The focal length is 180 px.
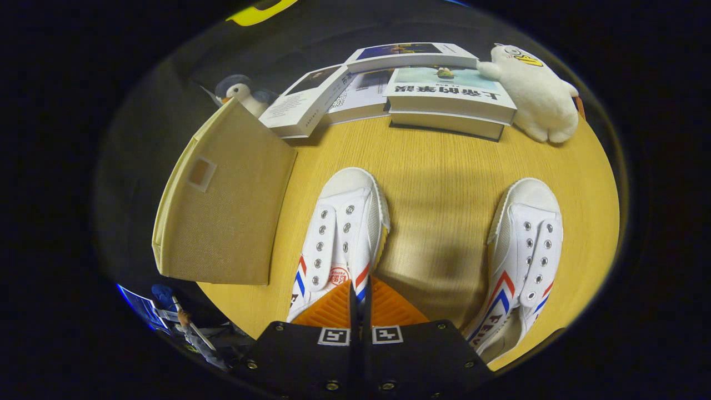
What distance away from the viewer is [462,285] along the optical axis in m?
0.152

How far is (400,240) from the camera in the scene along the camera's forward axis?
19.4cm

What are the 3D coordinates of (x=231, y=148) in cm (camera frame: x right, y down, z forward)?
(-16.1, -8.4, 17.2)

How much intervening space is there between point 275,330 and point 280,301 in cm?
19.7

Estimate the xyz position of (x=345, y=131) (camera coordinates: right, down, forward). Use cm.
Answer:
(-2.9, -14.9, 29.1)

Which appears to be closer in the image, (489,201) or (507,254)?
(507,254)

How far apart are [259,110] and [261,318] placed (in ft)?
1.655

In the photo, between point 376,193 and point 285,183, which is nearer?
point 376,193

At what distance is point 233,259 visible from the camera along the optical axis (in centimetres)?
17.5

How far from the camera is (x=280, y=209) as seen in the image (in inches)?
10.54

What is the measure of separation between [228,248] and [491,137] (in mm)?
384

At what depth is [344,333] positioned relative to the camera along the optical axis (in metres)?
0.063

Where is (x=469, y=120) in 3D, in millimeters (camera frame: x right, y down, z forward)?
(136, -127, 179)

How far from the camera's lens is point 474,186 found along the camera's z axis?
0.618 feet

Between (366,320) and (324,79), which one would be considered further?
(324,79)

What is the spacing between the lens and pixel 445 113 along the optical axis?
18.6 cm

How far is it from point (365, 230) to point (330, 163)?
0.175 meters

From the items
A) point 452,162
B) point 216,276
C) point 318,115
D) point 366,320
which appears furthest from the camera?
point 318,115

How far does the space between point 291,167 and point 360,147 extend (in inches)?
4.92

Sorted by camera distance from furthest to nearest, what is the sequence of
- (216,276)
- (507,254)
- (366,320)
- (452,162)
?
(452,162) → (216,276) → (507,254) → (366,320)

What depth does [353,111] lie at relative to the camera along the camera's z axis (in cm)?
27.1

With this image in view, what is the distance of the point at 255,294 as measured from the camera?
232mm

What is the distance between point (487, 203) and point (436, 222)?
0.069 meters
